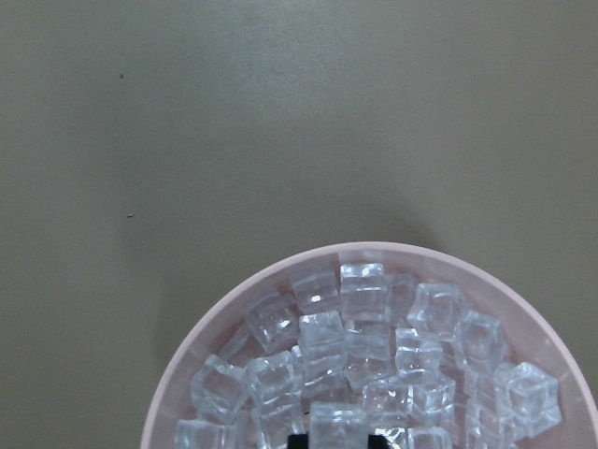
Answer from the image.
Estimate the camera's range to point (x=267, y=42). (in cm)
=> 29.8
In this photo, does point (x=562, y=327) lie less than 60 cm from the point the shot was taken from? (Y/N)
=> Y
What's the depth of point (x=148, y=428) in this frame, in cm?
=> 18.4
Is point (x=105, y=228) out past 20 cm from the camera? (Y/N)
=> Y
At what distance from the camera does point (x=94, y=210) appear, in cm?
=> 28.9
